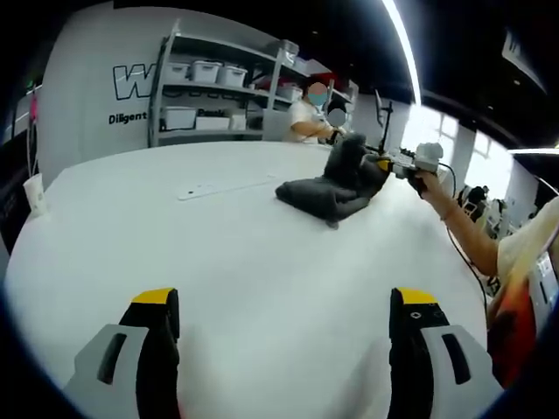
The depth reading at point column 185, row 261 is 0.6 feet.
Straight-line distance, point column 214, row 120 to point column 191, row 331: 7.7 feet.
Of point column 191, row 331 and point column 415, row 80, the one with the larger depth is point column 415, row 80.
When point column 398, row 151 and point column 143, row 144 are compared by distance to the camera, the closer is point column 143, row 144.
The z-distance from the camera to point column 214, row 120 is 6.6 feet.
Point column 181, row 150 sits 2.2 feet from the camera.
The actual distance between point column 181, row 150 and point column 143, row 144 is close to 5.8 feet.
